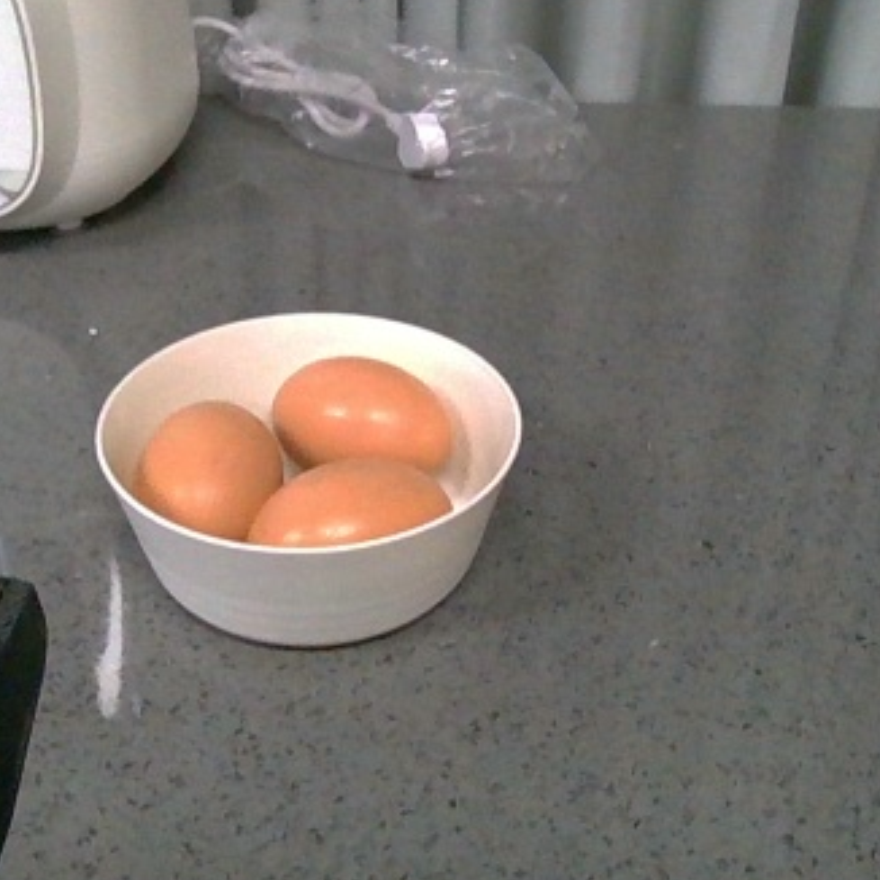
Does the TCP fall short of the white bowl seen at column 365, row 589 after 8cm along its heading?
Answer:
Yes.
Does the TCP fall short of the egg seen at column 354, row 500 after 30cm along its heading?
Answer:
No.
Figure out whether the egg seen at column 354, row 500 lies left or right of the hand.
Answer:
Left.
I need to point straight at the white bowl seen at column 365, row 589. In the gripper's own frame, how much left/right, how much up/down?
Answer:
Left by 1.0cm, down by 11.4cm.
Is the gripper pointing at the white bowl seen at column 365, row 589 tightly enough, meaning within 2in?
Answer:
No.
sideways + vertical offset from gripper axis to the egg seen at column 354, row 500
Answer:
Left by 1.3cm, down by 9.9cm.
